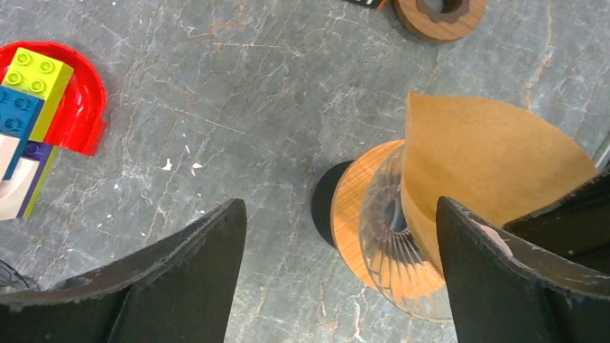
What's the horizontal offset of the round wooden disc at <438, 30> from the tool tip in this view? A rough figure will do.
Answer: right by 10 cm
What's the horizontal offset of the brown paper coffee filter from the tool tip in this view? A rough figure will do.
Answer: right by 8 cm
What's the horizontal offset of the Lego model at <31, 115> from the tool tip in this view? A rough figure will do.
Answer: left by 23 cm
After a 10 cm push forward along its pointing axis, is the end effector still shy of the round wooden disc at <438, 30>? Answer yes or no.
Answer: yes
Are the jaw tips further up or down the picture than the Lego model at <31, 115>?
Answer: down
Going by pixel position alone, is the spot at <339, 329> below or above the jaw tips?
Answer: below
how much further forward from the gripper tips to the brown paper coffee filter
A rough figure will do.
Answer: 3 cm
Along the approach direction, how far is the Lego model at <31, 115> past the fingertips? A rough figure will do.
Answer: 12 cm
